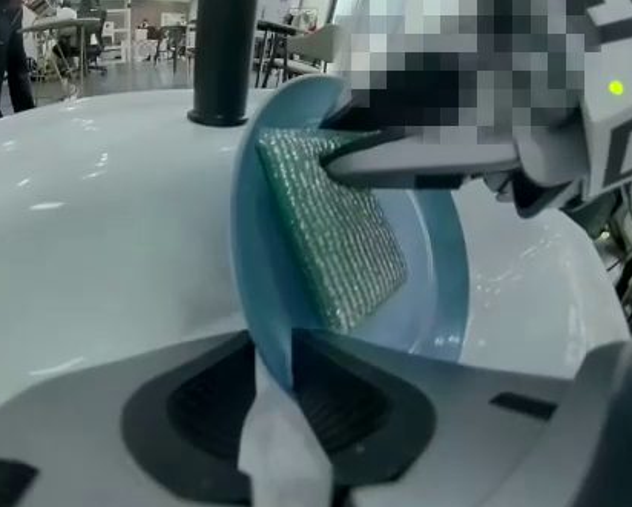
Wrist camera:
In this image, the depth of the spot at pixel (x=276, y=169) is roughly 117 mm.
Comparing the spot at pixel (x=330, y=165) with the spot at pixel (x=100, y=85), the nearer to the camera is the spot at pixel (x=330, y=165).
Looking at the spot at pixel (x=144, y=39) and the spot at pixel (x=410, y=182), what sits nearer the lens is the spot at pixel (x=410, y=182).
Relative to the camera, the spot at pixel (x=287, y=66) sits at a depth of 1262 mm.
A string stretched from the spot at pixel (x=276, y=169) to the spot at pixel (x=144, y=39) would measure 6547 mm.
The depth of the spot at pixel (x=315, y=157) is 130 mm.
